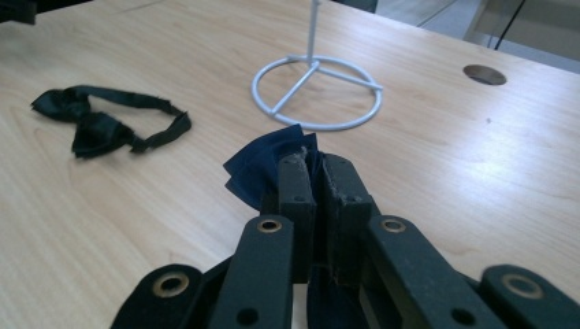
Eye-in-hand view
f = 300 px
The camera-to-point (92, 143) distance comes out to twenty-three centimetres.
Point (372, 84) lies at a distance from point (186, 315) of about thirty-one centimetres.
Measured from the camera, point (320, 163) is eleven centimetres away.
